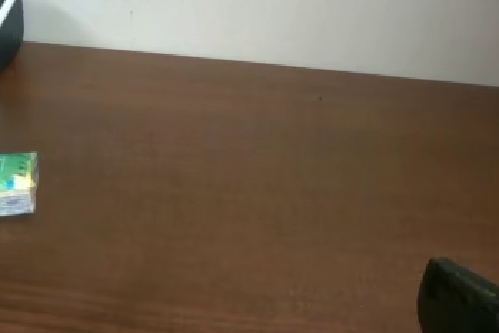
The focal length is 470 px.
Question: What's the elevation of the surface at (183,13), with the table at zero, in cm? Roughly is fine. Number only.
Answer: 6

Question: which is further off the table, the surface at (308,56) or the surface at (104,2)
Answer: surface at (104,2)

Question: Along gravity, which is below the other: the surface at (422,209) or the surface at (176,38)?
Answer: surface at (422,209)

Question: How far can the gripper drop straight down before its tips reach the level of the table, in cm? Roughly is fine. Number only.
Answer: 17

